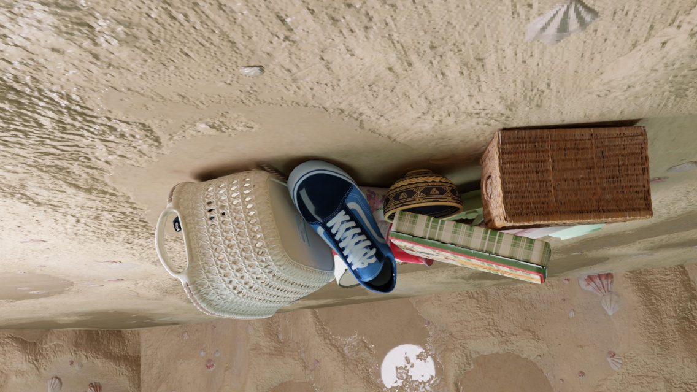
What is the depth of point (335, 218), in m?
0.72
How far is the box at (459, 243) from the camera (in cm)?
75.0
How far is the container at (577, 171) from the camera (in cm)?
71.8
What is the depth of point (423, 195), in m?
0.77
